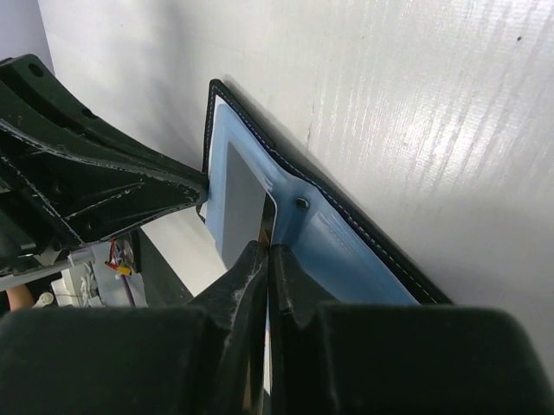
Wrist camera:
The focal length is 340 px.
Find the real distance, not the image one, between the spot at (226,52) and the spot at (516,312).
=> Around 6.3 inches
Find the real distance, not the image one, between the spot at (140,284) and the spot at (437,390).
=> Around 18.9 inches
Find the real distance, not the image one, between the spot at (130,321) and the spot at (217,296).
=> Around 2.0 inches
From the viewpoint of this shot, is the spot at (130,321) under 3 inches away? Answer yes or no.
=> Yes
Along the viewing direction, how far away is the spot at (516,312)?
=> Around 3.8 inches
